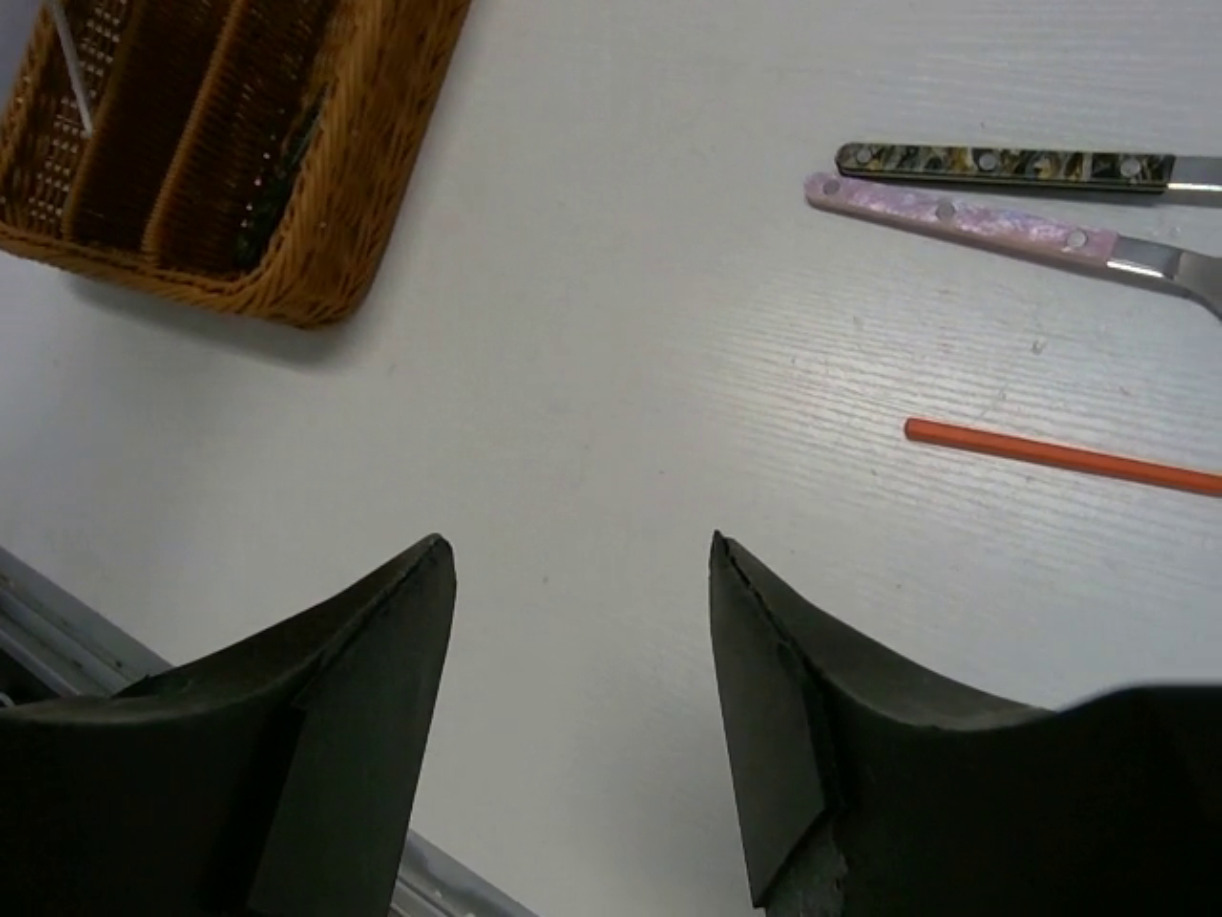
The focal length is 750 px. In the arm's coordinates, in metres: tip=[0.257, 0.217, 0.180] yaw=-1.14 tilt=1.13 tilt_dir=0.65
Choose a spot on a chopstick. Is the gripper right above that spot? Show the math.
Chopstick: at (923, 430)
Spot straight below the gripper: (768, 587)
Offset right in the picture ≈ 0.061 m
Offset up in the picture ≈ 0.057 m
Picture right, in the arm's axes = (cos(yaw), sin(yaw)) = (cos(-1.14), sin(-1.14)) = (0.418, -0.909)
Picture up, in the arm's axes = (-sin(yaw), cos(yaw)) = (0.909, 0.418)
Move = offset right · picture right + offset up · picture up = 0.061 · (0.418, -0.909) + 0.057 · (0.909, 0.418) = (0.077, -0.032) m
New position = tip + move = (0.257, 0.217) + (0.077, -0.032) = (0.334, 0.185) m
Distance to move = √(0.077² + (-0.032)²) = 0.083 m
Lined up (within 0.02 m)? 0.083 ≥ 0.02, so no
